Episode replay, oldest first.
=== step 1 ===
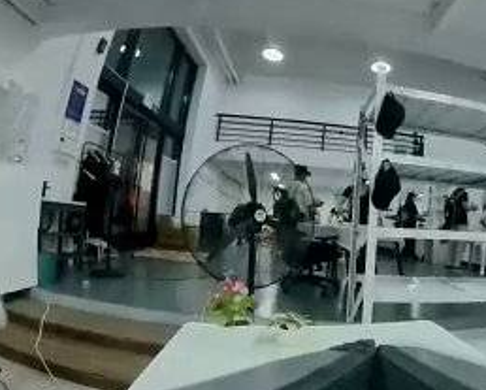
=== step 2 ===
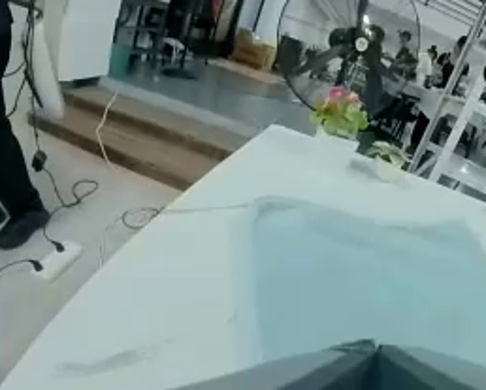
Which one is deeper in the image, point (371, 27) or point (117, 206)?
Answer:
Point (117, 206).
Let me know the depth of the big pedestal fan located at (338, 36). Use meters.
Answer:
1.23 meters.
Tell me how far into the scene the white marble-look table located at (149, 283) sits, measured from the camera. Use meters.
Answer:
0.23 meters.
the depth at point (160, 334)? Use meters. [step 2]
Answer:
0.19 meters.
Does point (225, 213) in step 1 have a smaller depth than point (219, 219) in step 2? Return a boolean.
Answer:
False
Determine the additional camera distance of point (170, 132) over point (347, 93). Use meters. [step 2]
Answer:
1.62 meters.
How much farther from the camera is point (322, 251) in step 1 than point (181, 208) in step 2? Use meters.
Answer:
2.48 meters.
